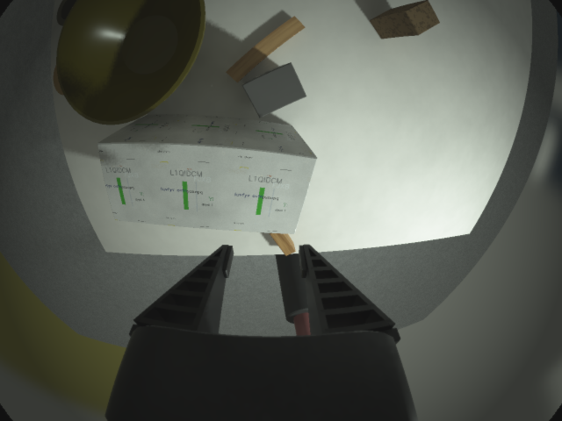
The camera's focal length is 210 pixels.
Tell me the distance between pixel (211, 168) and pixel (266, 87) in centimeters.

7.7 cm

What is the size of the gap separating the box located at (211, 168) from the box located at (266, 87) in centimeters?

1.6 cm

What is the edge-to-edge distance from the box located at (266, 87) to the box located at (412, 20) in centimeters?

12.8 cm

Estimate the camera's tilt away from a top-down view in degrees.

37°

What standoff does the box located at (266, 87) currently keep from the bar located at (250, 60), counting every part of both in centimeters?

0.5 cm

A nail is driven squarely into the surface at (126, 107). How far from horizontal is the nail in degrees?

26°

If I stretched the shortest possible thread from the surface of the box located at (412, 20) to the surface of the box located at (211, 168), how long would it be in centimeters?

16.3 cm

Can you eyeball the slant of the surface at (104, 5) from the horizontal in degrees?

60°

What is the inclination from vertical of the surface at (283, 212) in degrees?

90°

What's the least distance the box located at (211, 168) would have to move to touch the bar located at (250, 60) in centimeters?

4.1 cm

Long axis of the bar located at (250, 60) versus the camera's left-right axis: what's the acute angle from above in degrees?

41°

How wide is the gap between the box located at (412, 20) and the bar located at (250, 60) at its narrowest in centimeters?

8.4 cm

